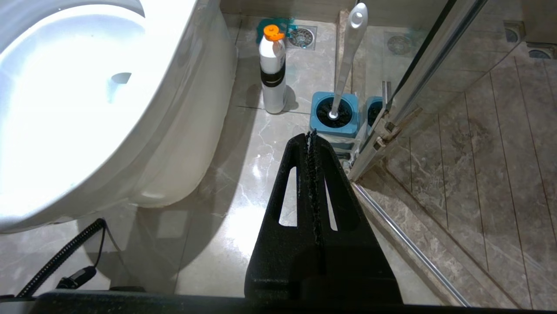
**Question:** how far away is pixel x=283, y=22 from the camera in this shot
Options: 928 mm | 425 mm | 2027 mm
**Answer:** 928 mm

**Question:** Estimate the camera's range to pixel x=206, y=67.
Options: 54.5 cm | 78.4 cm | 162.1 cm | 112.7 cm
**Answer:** 54.5 cm

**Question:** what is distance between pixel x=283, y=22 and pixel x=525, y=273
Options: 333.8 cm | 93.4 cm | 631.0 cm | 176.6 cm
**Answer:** 93.4 cm

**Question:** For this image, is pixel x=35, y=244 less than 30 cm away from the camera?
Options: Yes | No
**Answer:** No

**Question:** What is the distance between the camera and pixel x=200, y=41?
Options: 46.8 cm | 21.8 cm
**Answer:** 46.8 cm

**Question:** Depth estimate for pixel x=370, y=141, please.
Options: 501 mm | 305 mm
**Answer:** 501 mm

